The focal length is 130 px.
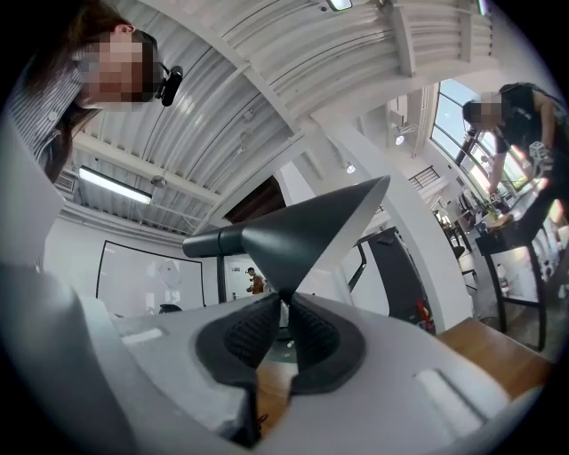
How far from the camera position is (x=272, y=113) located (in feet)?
4.39

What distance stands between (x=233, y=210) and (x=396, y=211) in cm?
253.5

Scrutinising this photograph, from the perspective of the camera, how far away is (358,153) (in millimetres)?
965

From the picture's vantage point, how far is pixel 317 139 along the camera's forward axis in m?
1.53

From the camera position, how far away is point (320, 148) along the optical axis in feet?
18.30

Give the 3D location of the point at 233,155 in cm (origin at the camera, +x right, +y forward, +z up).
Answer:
(-72.7, 169.2, 101.0)

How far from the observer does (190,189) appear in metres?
1.78

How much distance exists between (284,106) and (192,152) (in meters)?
1.30

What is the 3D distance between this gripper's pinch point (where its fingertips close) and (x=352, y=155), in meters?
1.28

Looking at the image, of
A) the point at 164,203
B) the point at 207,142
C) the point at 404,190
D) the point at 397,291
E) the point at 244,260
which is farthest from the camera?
the point at 244,260

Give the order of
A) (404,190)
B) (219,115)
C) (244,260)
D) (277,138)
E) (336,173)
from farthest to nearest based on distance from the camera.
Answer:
(336,173), (244,260), (277,138), (219,115), (404,190)

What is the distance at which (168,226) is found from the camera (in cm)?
248.3

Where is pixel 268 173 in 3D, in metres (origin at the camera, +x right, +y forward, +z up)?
(-0.234, 1.868, 0.771)

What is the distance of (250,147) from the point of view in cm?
167.9

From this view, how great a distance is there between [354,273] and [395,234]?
0.55m

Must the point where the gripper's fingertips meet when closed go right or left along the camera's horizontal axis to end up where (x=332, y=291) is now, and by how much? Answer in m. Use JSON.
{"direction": "right", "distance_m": 0.504}

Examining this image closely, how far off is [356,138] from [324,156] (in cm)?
574.5

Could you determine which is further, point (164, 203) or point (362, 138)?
point (164, 203)

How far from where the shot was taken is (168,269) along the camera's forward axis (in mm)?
1211

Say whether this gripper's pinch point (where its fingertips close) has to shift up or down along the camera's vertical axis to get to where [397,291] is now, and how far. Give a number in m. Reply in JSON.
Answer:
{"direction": "down", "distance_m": 0.504}

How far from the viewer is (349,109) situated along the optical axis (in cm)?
120.4

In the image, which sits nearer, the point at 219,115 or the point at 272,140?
the point at 219,115

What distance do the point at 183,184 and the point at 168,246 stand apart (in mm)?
1809

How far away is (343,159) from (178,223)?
290.67 inches

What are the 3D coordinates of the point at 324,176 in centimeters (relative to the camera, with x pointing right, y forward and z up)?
(217.7, 706.5, 280.7)

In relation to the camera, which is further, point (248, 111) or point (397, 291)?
point (248, 111)

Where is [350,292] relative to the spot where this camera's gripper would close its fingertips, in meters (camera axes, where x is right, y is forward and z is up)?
(0.674, 1.097, -0.620)
